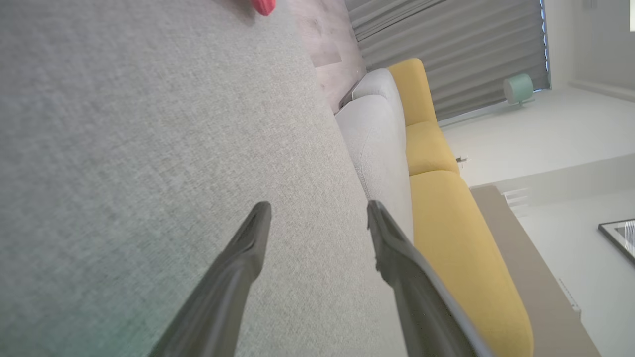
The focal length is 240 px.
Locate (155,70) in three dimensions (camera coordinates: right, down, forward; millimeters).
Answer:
(-79, -58, 115)

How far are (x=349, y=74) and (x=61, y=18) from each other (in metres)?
2.440

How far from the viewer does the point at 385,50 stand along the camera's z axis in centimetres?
312.9

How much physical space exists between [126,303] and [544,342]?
50.43 inches

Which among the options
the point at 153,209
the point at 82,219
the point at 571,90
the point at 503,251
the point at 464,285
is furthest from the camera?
the point at 571,90

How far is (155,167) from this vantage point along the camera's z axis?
10.7cm

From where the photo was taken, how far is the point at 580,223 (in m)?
1.471

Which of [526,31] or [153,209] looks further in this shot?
[526,31]

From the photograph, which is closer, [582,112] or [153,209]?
[153,209]

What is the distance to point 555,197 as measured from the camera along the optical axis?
1.662m

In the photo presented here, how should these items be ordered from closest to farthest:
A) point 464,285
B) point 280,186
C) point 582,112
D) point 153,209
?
point 153,209 → point 280,186 → point 464,285 → point 582,112

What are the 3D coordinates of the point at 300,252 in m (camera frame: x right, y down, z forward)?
(-0.013, 0.048, 0.186)

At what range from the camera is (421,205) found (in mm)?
1333

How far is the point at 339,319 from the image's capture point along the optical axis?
21.3 centimetres

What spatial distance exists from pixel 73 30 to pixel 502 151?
2.604 meters

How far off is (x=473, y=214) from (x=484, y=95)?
2.750 meters

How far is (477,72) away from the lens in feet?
9.768

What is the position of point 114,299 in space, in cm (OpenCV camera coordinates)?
(-7.5, 4.0, 8.6)

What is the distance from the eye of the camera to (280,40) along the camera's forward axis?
0.248 meters

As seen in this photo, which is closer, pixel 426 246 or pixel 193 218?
pixel 193 218

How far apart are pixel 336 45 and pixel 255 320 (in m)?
2.318

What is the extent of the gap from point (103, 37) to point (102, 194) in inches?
2.67

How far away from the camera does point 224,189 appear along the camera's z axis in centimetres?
13.7
